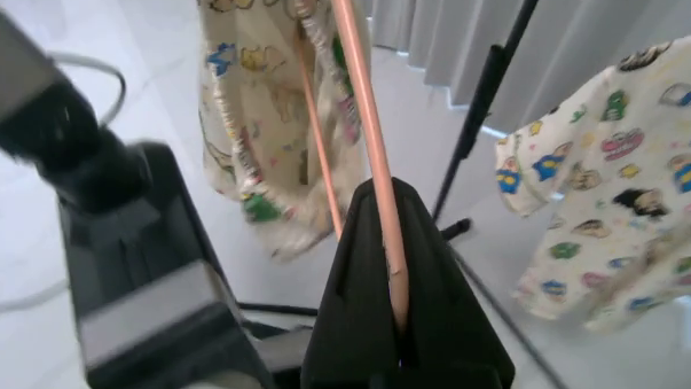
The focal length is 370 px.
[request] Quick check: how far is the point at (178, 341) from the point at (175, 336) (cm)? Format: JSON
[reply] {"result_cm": 0.5}
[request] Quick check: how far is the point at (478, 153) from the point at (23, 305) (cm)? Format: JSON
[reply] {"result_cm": 159.9}
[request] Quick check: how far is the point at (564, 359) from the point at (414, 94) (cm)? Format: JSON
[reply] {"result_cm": 117.8}
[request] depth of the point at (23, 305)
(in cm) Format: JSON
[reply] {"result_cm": 106.3}
